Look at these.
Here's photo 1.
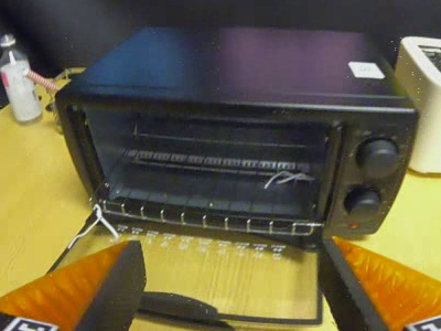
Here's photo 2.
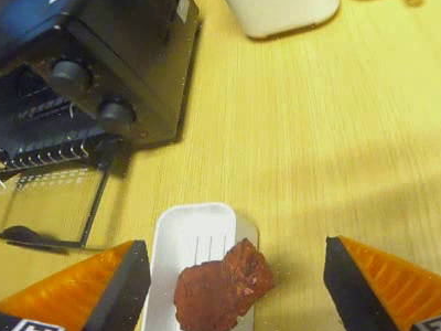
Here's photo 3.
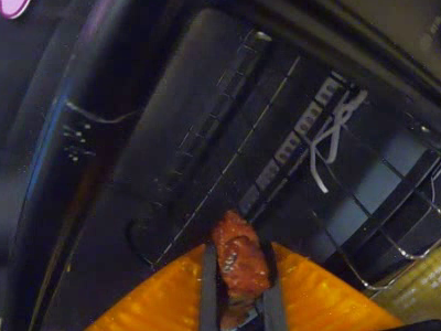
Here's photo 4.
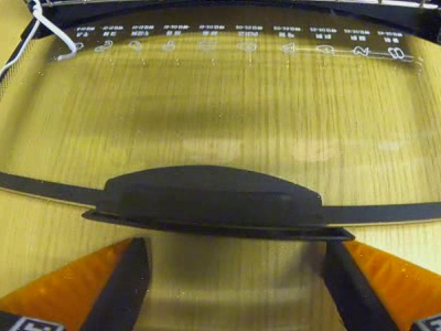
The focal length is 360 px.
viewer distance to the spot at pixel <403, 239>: 15 centimetres
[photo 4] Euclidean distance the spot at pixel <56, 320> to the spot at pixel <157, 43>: 18 centimetres
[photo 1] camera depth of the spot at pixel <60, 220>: 43 centimetres
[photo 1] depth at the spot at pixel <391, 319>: 9 centimetres
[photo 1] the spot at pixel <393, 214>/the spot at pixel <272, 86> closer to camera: The spot at pixel <272, 86>
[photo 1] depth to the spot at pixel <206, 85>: 31 centimetres
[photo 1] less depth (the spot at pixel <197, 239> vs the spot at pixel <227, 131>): The spot at pixel <197, 239>
